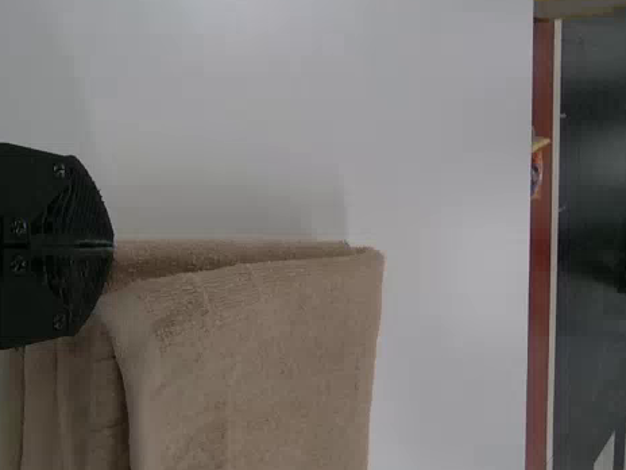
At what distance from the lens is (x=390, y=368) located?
415 mm

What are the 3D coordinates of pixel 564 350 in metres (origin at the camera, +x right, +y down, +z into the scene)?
(1.561, 0.719, 3.332)

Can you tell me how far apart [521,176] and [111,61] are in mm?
447

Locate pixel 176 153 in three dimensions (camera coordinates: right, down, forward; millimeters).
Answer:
(-68, -41, 261)

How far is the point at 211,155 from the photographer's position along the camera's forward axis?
0.277 m

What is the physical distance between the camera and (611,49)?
11.619ft

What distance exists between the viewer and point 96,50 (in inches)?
8.95

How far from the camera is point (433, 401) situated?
0.467m

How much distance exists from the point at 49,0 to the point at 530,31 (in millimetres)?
477

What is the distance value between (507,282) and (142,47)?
1.455ft

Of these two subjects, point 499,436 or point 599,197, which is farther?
point 599,197

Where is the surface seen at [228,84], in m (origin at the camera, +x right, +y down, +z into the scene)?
(-0.045, -0.080, 0.281)

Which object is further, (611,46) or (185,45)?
(611,46)

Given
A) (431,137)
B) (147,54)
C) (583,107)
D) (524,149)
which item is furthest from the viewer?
(583,107)

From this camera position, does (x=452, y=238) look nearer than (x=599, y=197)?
Yes

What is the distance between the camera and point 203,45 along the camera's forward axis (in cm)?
26.7

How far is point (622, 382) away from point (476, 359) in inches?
189.70

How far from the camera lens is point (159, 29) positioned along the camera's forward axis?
0.815 feet

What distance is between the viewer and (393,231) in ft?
1.318

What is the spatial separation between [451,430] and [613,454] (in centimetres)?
499.1

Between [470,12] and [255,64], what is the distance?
0.248 m

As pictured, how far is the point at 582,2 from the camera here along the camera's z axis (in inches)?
87.71

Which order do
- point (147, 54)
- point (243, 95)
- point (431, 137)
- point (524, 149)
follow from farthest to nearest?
1. point (524, 149)
2. point (431, 137)
3. point (243, 95)
4. point (147, 54)
